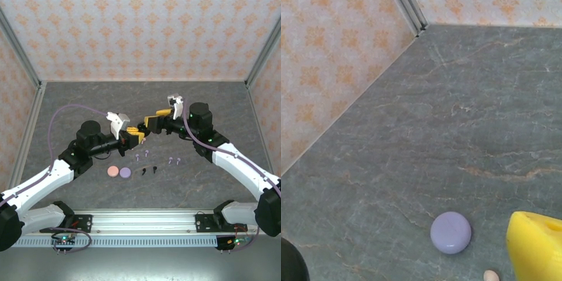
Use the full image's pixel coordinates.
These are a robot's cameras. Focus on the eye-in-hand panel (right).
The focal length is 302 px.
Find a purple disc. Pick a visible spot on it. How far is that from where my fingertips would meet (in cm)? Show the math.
Where the fingertips would meet: at (383, 225), depth ≈ 9.3 cm
Purple disc: at (451, 232), depth ≈ 35.2 cm
Ahead = object depth − fingertip depth = 35.2 − 9.3 = 25.9 cm
Right of the fingertips ≈ 8.1 cm
Down from the fingertips ≈ 10.6 cm
Distance = √(ahead² + right² + down²) = √(25.9² + 8.1² + 10.6²) = 29.1 cm
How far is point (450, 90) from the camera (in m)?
0.56
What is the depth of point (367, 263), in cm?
40.5
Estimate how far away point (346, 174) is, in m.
0.56
